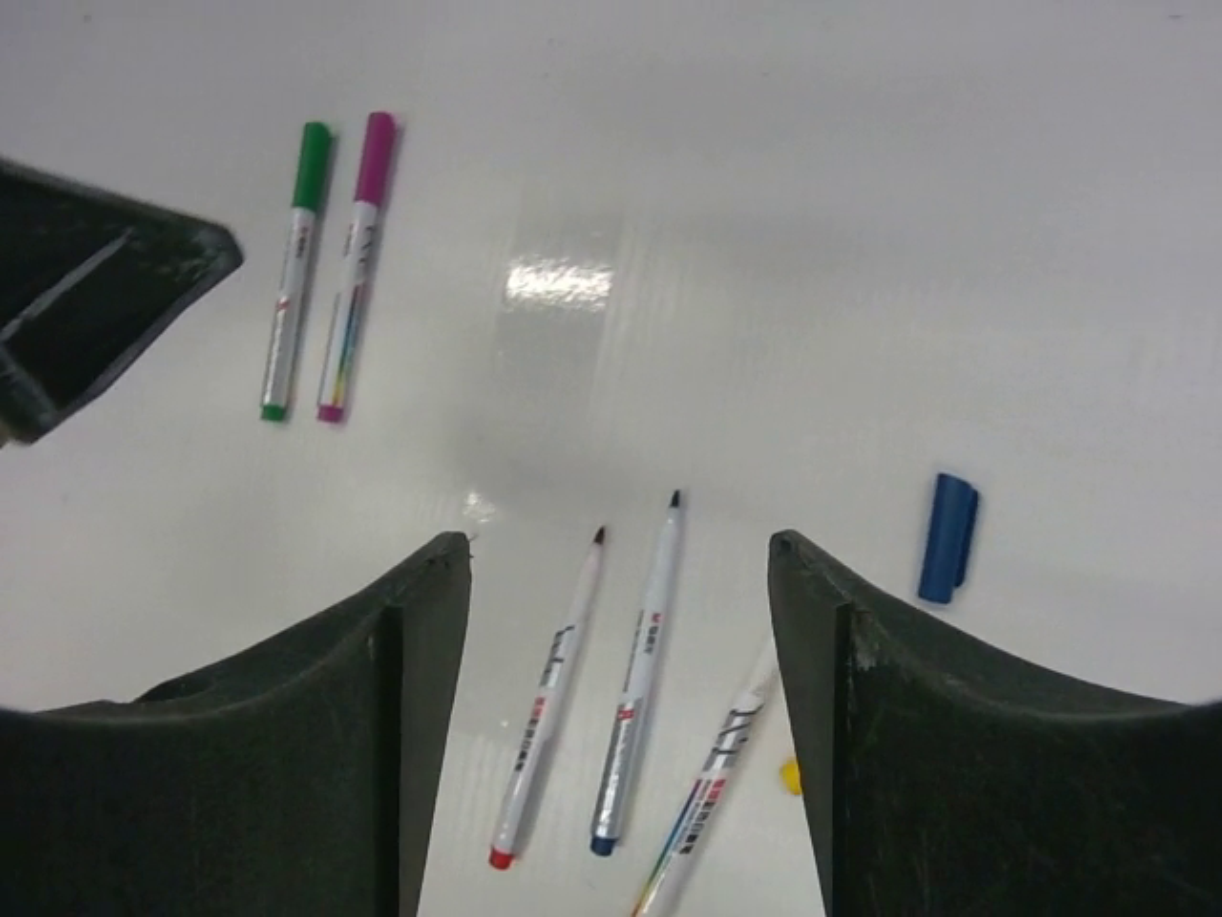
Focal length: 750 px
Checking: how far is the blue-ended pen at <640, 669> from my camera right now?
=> ~271 mm
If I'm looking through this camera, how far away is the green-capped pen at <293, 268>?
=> ~343 mm
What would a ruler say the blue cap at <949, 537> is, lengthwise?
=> ~41 mm
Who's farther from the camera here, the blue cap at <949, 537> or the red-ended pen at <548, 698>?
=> the red-ended pen
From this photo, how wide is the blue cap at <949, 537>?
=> ~15 mm
